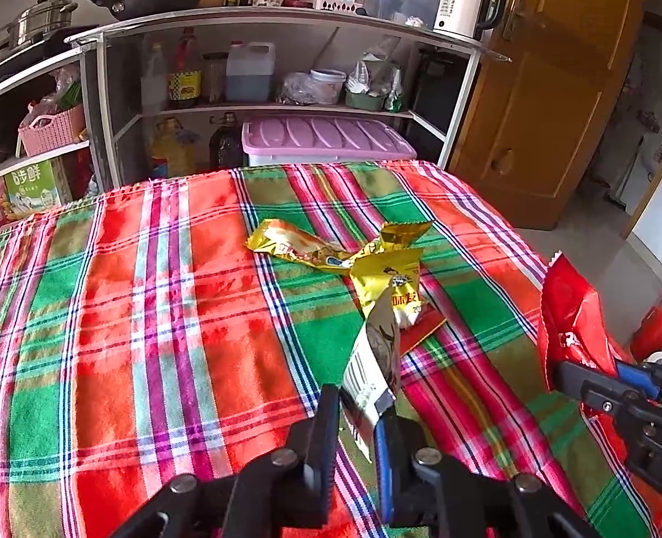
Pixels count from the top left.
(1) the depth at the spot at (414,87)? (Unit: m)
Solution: 1.112m
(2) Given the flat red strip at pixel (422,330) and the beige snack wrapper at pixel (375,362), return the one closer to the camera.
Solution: The beige snack wrapper
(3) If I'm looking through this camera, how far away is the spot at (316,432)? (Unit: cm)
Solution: 8.3cm
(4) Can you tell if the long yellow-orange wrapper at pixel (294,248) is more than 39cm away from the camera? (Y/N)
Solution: N
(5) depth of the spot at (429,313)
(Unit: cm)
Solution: 19.8cm
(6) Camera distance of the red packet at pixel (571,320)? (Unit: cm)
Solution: 13.8cm
